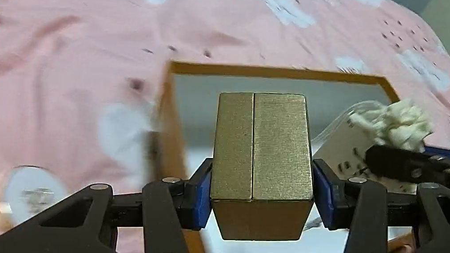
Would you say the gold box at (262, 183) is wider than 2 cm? Yes
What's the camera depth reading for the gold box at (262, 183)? Depth: 12.3 cm.
